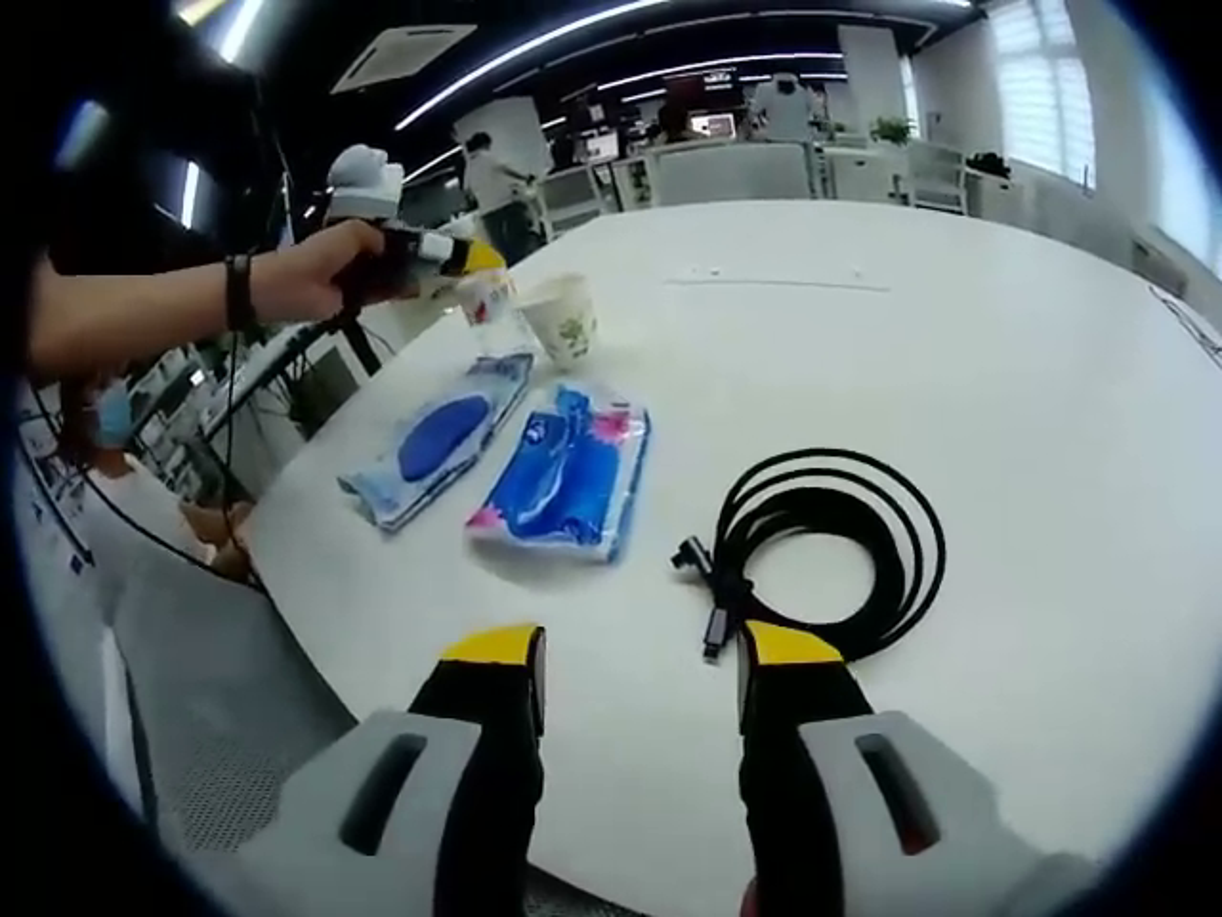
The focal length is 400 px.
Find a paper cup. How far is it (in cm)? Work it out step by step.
Location: (558, 310)
Endpoints: (537, 335), (593, 307)
Apparent span = √((593 − 537)² + (335 − 307)²) = 63 px
Real span ≈ 5.9 cm
Distance from the camera = focal length × real span / apparent span = 400 × 5.9 / 63 = 37.5 cm
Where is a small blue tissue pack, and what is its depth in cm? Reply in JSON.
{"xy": [447, 434], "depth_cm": 34.6}
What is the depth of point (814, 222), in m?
0.63
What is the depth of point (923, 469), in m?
0.21
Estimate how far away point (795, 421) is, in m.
0.27
